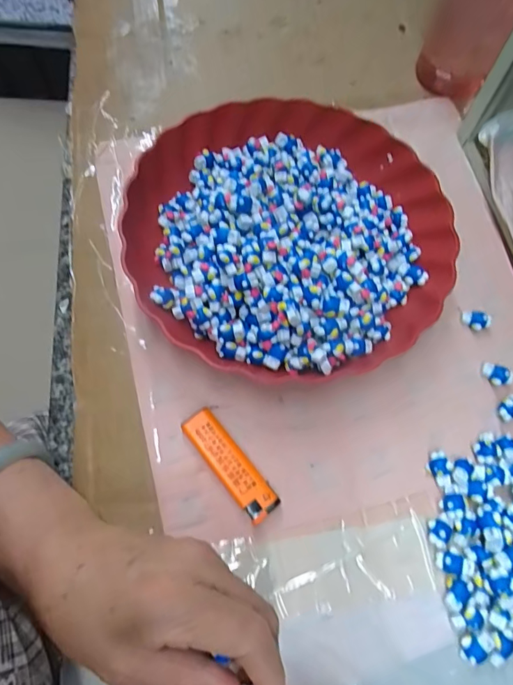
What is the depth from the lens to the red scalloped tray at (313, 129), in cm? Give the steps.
Edge pixels: (121, 242), (460, 242)
Physical size parallel to the image plane ≈ 26.5 cm
Apparent size = 460 − 121 = 339 px
Focal length ≈ 440 px
Depth = focal length × physical size ÷ apparent size = 440 × 26.5 ÷ 339 = 34.4 cm
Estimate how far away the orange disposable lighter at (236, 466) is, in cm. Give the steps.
Edge pixels: (191, 416), (269, 514)
Physical size parallel to the image plane ≈ 8.3 cm
Apparent size = √((269 − 191)² + (514 − 416)²) = 125 px
Depth = focal length × physical size ÷ apparent size = 440 × 8.3 ÷ 125 = 29.2 cm
